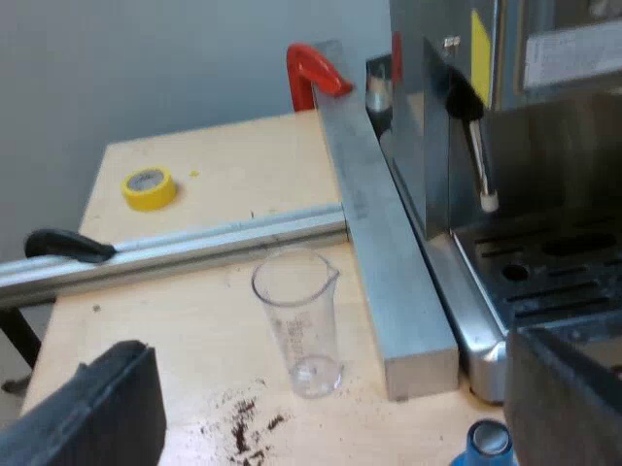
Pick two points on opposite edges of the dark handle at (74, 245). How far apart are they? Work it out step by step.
True size ≈ 8.5 cm
Edges: (27, 241), (115, 250)
Apparent size = √((115 - 27)² + (250 - 241)²) = 88 px
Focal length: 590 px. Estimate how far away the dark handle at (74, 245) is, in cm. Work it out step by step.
Distance from the camera = focal length · true size / apparent size = 590 · 8.5 / 88 = 57.0 cm
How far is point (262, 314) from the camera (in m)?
0.50
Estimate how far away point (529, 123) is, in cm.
41.7
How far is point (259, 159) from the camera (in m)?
0.69
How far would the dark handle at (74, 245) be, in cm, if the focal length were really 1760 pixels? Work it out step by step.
Distance from the camera = focal length · true size / apparent size = 1760 · 8.5 / 88 = 170.0 cm
